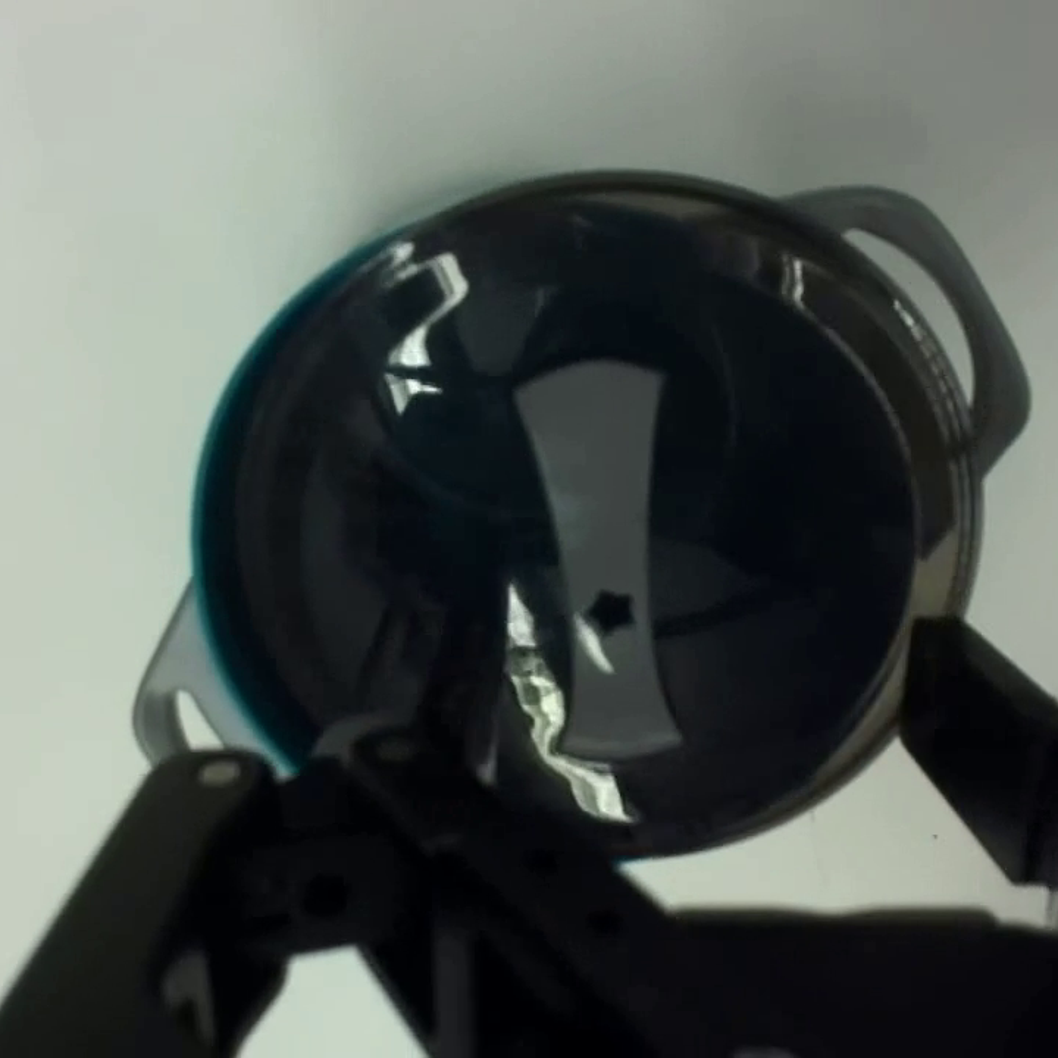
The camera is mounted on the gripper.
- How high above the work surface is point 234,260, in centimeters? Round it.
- It's 0 centimeters up.
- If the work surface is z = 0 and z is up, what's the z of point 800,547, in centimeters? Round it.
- It's 9 centimeters up.
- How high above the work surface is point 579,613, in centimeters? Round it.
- It's 9 centimeters up.
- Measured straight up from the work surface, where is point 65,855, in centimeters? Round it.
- Its height is 0 centimeters.
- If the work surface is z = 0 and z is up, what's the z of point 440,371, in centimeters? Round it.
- It's 9 centimeters up.
